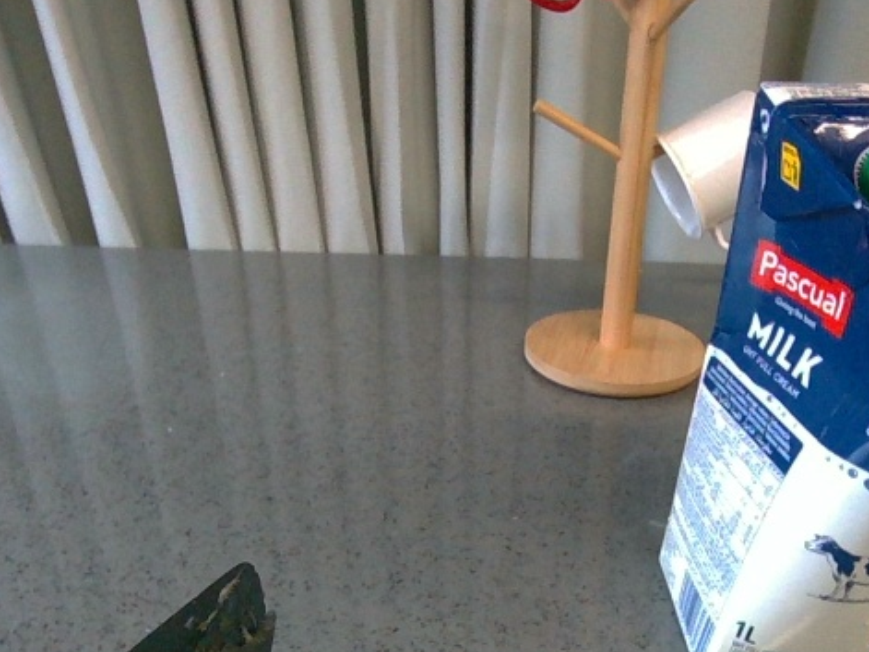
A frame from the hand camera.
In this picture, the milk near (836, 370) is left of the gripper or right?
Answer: Right.
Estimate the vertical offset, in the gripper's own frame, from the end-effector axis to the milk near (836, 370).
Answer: Down by 2.7cm.
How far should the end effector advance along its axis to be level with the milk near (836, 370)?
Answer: 11.8cm.
